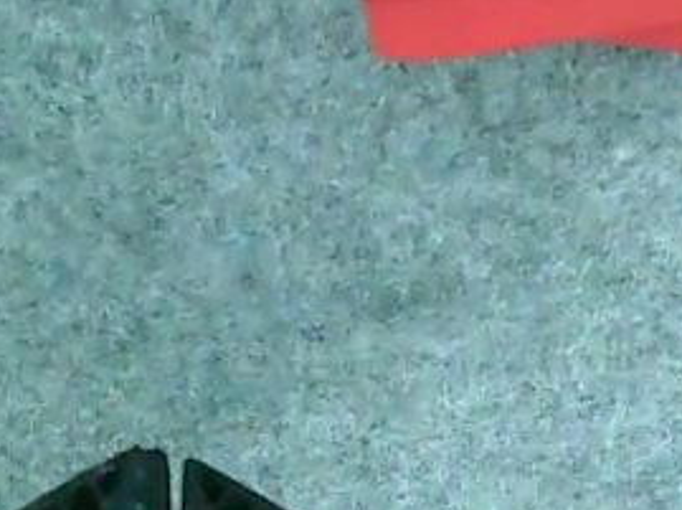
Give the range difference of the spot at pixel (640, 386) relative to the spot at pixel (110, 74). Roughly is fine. In this image, the spot at pixel (640, 386) is behind the spot at pixel (110, 74) by roughly 3 centimeters.
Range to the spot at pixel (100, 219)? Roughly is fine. The spot at pixel (100, 219) appears at a camera distance of 22 centimeters.
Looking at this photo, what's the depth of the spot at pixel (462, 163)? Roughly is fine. The spot at pixel (462, 163) appears at a camera distance of 22 centimeters.
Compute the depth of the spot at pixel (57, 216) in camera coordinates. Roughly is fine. The z-distance from the camera to the spot at pixel (57, 216) is 21 centimeters.
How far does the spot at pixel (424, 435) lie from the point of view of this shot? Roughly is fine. Looking through the camera, the spot at pixel (424, 435) is about 24 centimeters away.
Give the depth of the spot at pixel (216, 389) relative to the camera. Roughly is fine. The spot at pixel (216, 389) is at a depth of 23 centimeters.
